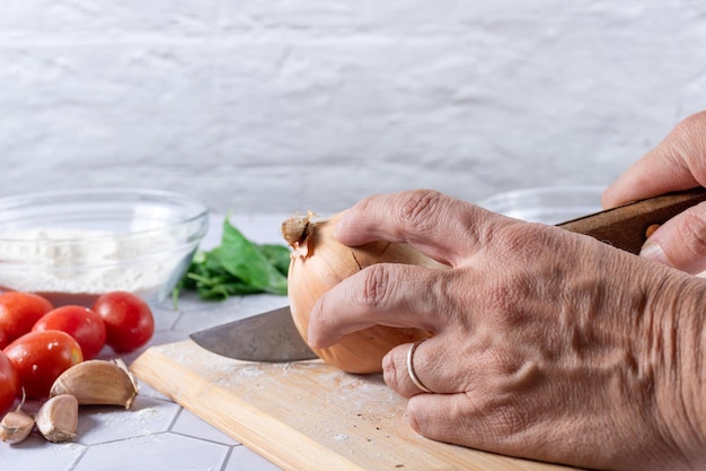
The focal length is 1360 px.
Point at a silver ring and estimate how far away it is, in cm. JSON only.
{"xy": [412, 368], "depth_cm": 57.9}
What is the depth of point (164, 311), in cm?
83.0
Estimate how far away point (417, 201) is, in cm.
58.2
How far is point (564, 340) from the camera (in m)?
0.547
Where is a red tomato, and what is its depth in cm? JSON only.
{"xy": [77, 328], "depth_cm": 70.0}
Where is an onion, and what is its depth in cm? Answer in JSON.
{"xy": [331, 271], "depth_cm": 62.0}
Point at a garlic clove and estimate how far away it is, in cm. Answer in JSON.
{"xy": [98, 383], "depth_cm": 64.5}
